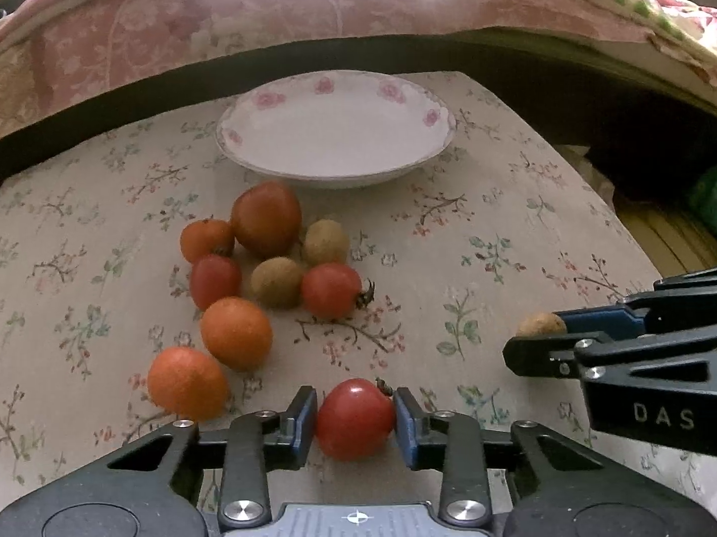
Judging by the image, how wide do you think the small red tomato located at (356, 416) is in mm? Digits only.
27
checking depth order, the plate or the small red tomato located at (356, 416) nearer the camera?
small red tomato
